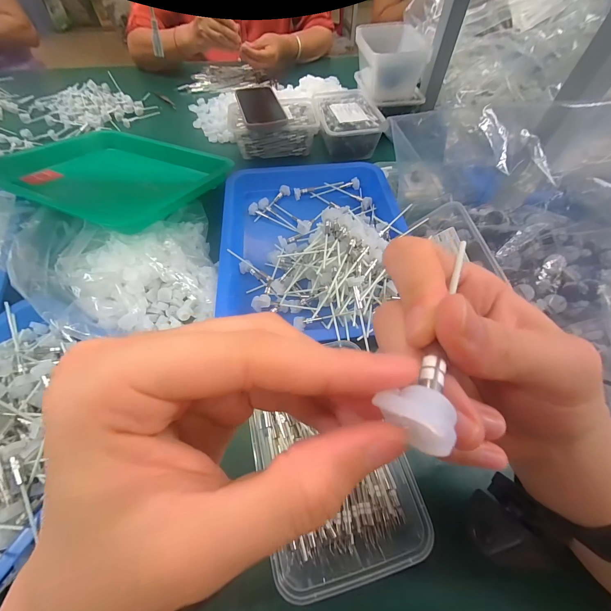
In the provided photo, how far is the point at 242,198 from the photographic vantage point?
1.532 ft

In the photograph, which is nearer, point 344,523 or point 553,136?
point 344,523

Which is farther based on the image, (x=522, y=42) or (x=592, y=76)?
(x=522, y=42)

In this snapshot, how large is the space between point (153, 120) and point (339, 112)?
435 millimetres

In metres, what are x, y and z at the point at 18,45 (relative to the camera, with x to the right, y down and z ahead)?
(-0.940, -0.850, 0.929)

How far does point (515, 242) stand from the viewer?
316 millimetres

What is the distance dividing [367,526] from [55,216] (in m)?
0.565

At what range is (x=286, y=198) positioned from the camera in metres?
0.480

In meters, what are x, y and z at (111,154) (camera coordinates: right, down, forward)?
(-0.376, -0.292, 0.549)

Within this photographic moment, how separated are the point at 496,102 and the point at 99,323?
715 millimetres

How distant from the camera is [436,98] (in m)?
0.577

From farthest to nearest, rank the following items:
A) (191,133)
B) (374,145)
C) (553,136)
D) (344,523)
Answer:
(191,133), (374,145), (553,136), (344,523)

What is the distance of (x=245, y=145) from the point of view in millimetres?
548

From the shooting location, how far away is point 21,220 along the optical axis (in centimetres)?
41.7

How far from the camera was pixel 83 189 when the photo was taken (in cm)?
45.8

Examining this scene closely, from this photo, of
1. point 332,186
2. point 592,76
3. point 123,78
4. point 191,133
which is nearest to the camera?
point 592,76

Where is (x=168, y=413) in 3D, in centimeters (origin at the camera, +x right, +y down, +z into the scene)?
(-3.4, 2.7, 7.1)

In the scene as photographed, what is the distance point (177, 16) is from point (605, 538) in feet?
3.968

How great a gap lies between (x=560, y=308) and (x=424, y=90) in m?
0.527

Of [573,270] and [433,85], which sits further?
[433,85]

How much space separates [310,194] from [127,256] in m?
0.293

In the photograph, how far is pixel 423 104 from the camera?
580 millimetres

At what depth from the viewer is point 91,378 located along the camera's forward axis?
0.065 metres
